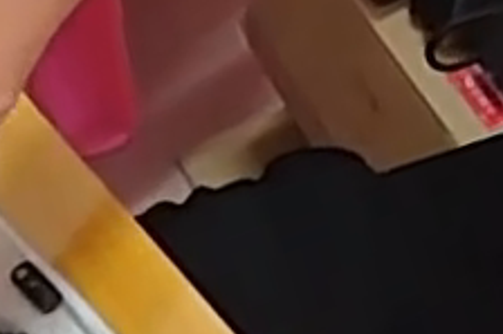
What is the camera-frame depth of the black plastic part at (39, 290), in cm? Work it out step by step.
Edge pixels: (16, 265), (57, 309)
True size parallel to the image plane ≈ 2.0 cm
Size in the image = √((57 - 16)² + (309 - 265)²) = 60 px
Focal length ≈ 1320 px
Distance from the camera = focal length × true size / size in the image = 1320 × 2.0 / 60 = 44.0 cm
